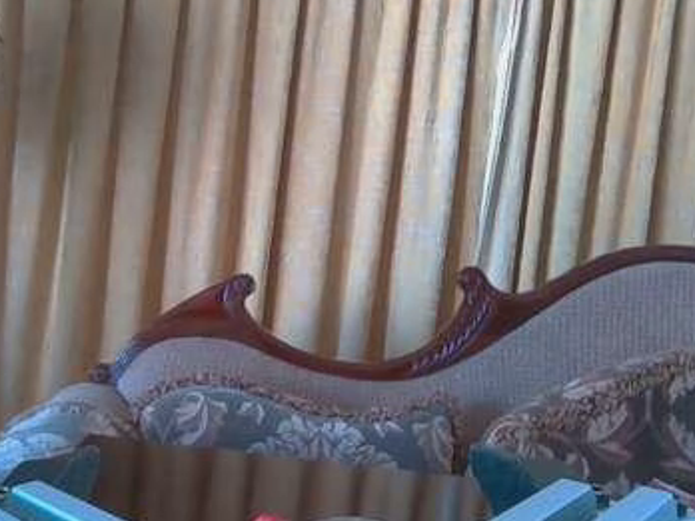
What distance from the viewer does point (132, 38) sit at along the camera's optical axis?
7.806 ft

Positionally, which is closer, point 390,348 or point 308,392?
point 308,392

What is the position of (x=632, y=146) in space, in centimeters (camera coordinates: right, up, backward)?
(87.6, 35.3, -258.3)

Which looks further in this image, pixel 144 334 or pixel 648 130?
pixel 648 130

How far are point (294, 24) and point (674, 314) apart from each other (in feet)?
4.404

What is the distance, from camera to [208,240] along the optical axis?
2424 mm

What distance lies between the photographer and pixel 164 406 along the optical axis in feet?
5.331

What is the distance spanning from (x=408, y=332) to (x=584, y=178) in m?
0.733

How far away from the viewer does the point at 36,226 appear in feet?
7.811

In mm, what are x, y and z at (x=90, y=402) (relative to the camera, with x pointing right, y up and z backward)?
(-558, -309, -1650)

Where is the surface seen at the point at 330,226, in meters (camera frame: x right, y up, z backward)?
(-0.058, 0.104, -2.451)

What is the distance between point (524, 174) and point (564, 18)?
493 mm

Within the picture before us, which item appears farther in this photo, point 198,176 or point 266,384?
point 198,176

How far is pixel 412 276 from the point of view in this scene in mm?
2484

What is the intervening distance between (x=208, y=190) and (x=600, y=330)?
1192 mm

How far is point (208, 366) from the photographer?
1.798 metres

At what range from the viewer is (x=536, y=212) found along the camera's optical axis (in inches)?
100.22

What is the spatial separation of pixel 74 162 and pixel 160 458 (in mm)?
1872

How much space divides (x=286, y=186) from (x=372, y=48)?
495mm

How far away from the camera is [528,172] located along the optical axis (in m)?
2.525

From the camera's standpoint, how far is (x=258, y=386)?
5.684 feet
